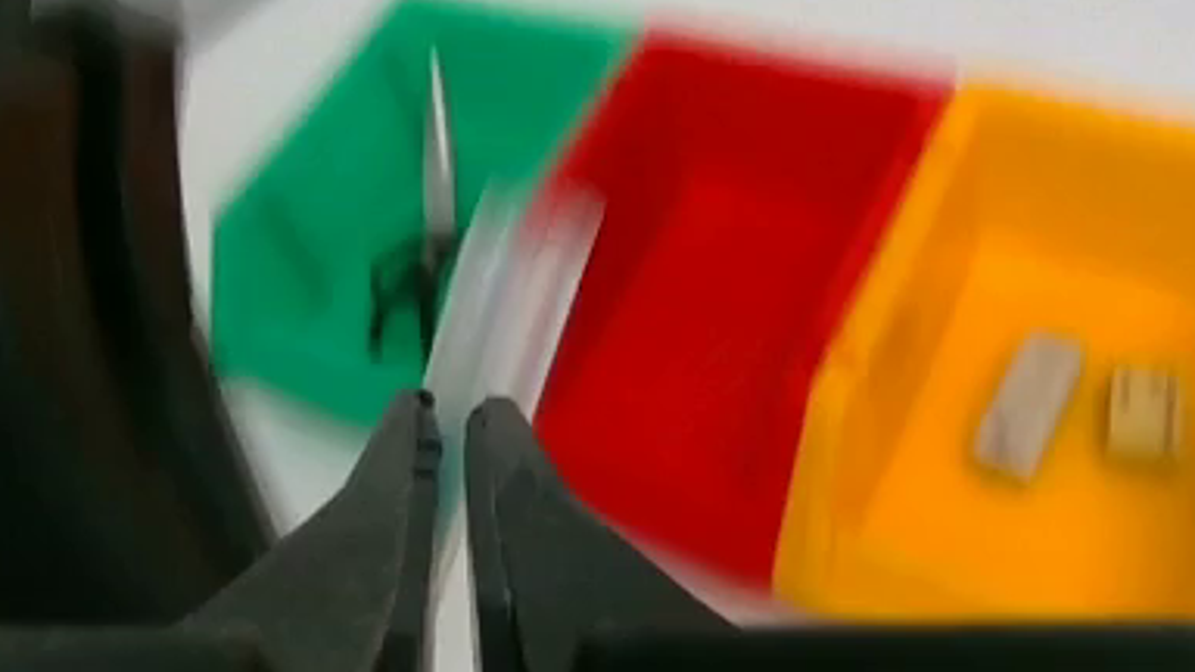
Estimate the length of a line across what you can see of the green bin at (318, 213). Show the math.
Actual span ≈ 18.3 cm
Edge pixels: (260, 385), (507, 3)
Span in pixels = sqrt((507 - 260)^2 + (385 - 3)^2) = 455 px
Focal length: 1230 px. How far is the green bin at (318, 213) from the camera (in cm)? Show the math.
Depth = focal length * actual span / span in pixels = 1230 * 18.3 / 455 = 49.5 cm
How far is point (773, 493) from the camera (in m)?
0.361
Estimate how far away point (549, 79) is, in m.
0.514
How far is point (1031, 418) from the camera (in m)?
0.394
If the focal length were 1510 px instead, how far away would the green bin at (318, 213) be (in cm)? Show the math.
Depth = focal length * actual span / span in pixels = 1510 * 18.3 / 455 = 60.7 cm
